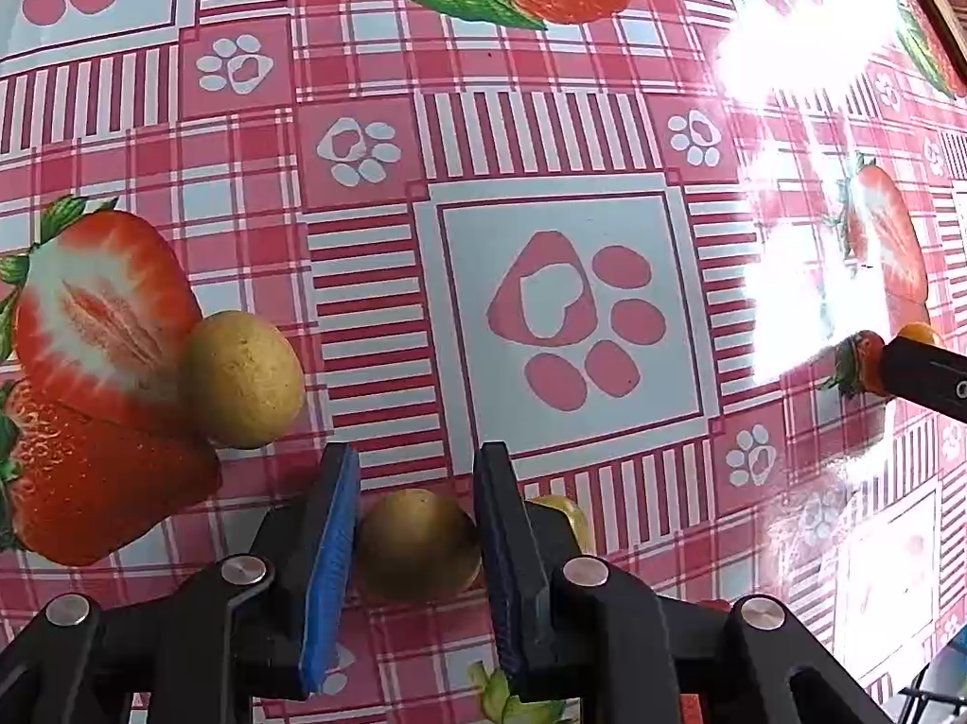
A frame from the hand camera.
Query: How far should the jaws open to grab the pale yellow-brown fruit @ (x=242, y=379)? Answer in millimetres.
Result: That'd be about 23 millimetres.
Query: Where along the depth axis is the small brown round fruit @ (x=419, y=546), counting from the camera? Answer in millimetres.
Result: The small brown round fruit @ (x=419, y=546) sits about 103 millimetres away.
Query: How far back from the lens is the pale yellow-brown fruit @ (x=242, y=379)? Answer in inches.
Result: 4.1 inches or so.
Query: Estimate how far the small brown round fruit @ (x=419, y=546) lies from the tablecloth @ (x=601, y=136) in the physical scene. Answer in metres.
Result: About 0.113 metres apart.
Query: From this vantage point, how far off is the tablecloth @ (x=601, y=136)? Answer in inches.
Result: 5.8 inches from the camera.
